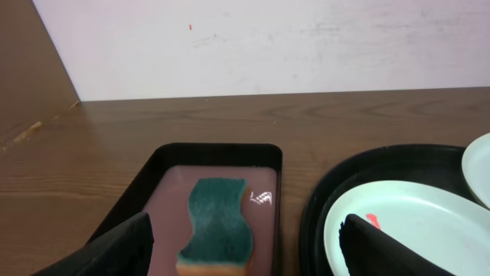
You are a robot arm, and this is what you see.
In the wrist view, the vertical jog that puts the tool tip in line with the dark green sponge at (220, 245) is 0.126 meters down.
The remaining forward travel before the fingers are even with the dark green sponge at (220, 245) is 0.099 meters.
From where the picture was taken, the plate at (427, 218) is about 0.272 meters away.
The dark green sponge at (220, 245) lies to the gripper's left.
The side of the gripper that the plate at (427, 218) is on is the right.
